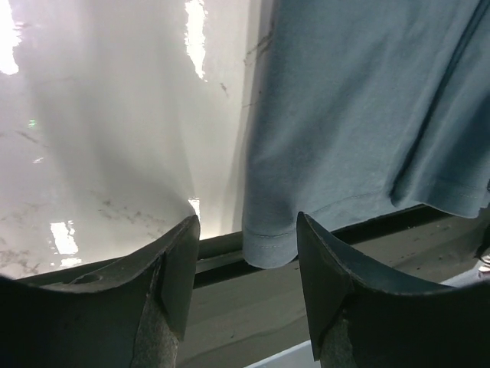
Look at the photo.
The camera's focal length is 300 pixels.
Looking down the gripper's axis, the fingertips are behind the cloth at 370,128 by 45 mm.
Compared with the fingertips, the cloth at 370,128 sits off to the side by 67 mm to the right.
